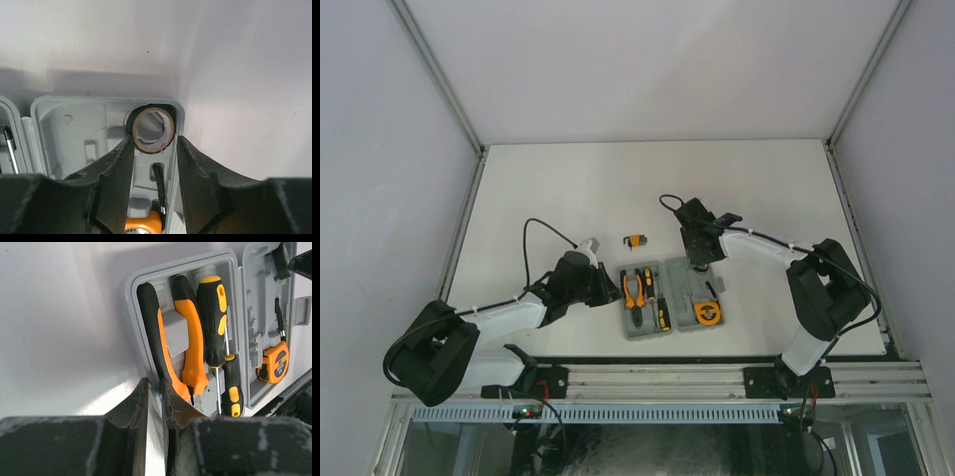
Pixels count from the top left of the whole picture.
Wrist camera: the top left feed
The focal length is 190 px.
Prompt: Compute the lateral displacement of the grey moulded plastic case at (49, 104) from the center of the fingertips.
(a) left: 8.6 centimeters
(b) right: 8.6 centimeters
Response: a

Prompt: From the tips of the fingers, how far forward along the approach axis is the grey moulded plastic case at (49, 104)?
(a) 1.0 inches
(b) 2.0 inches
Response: a

